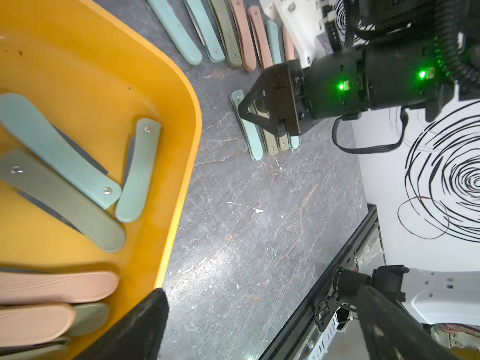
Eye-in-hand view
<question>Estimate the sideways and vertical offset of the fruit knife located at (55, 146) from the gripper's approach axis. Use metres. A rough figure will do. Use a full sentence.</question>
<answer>The sideways and vertical offset from the gripper's axis to the fruit knife located at (55, 146) is 0.16 m left and 0.04 m up.</answer>
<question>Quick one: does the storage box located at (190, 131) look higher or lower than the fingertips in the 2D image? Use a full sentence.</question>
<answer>The storage box located at (190, 131) is higher in the 2D image.</answer>
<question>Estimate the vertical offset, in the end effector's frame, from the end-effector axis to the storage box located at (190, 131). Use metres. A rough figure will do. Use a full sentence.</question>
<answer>For the arm to point straight at the storage box located at (190, 131), its up/down shift in the gripper frame is 0.04 m up.</answer>
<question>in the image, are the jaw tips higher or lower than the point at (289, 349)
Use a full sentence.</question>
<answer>The jaw tips are higher in the image.</answer>
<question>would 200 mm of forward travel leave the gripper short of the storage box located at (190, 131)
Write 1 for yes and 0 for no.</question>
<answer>0</answer>
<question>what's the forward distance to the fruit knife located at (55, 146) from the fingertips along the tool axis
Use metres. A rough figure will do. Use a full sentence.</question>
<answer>The axial distance from the jaws to the fruit knife located at (55, 146) is 0.09 m.</answer>
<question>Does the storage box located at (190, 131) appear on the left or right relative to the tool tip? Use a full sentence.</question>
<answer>Horizontally, the storage box located at (190, 131) is offset from the gripper to the left.</answer>
